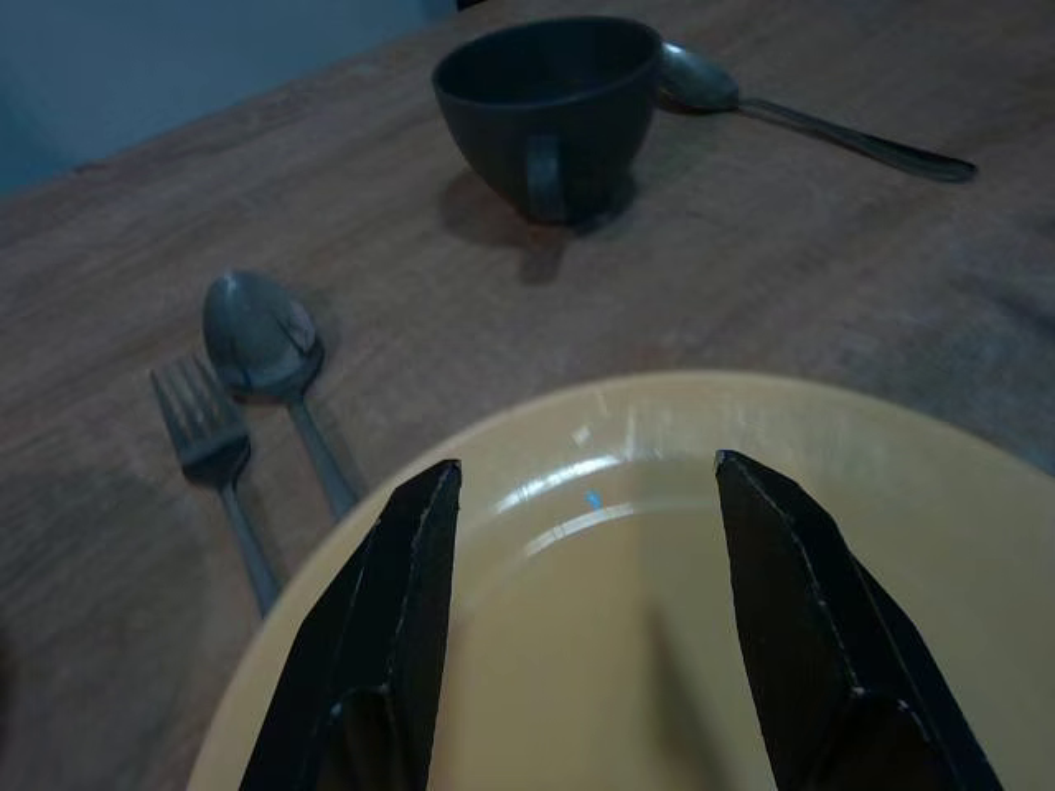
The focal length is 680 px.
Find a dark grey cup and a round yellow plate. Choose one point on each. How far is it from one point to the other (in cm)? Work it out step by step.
Dark grey cup: at (572, 70), depth ≈ 30.9 cm
Round yellow plate: at (595, 674), depth ≈ 15.2 cm
Difference in the image plane ≈ 21.2 cm
Depth difference = 30.9 - 15.2 = 15.7 cm
Distance = √(difference in the image plane² + depth difference²) = √(21.2² + 15.7²) = 26.4 cm
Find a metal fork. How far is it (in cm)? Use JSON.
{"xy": [203, 419], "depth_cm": 24.3}
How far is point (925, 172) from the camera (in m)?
0.288
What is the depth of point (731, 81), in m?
0.350
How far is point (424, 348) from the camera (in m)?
0.256
